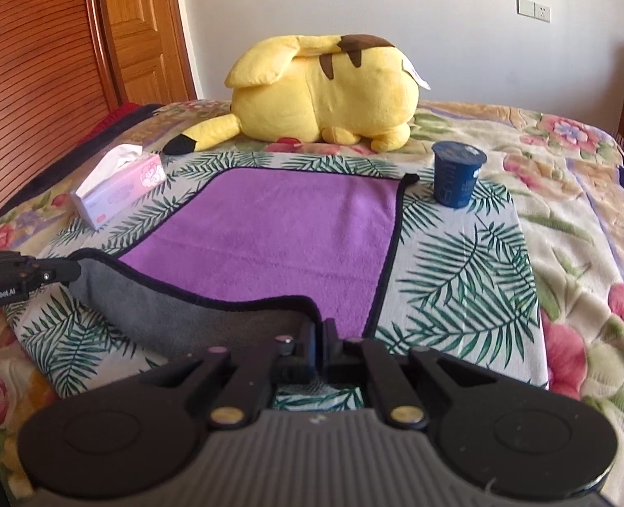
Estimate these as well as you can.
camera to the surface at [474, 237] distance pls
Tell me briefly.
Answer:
29.8 centimetres from the camera.
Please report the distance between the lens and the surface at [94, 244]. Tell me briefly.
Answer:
Looks like 35.6 centimetres.
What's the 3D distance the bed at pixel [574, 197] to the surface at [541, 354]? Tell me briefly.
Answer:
35.9 centimetres
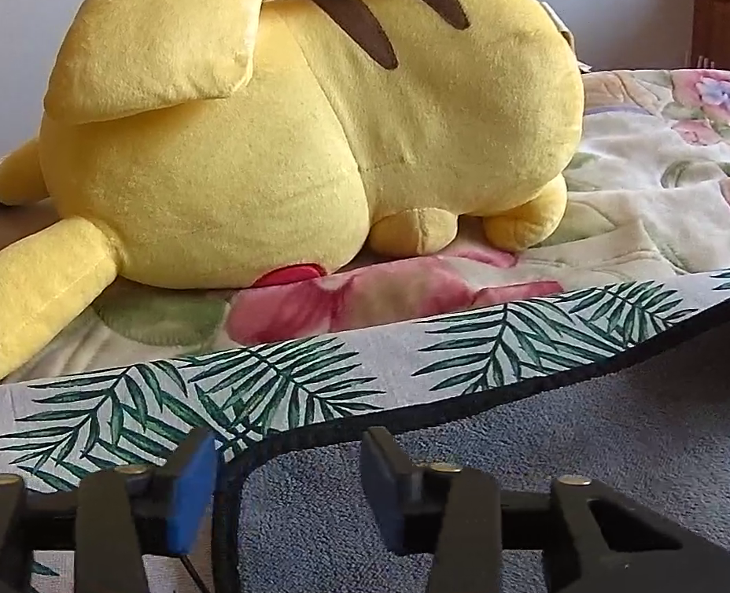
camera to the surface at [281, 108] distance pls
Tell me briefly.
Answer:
32.4 centimetres from the camera.
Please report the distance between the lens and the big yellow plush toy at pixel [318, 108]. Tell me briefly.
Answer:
Looks like 33.7 centimetres.
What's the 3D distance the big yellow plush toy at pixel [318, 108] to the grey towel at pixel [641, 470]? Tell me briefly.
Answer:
26.0 centimetres
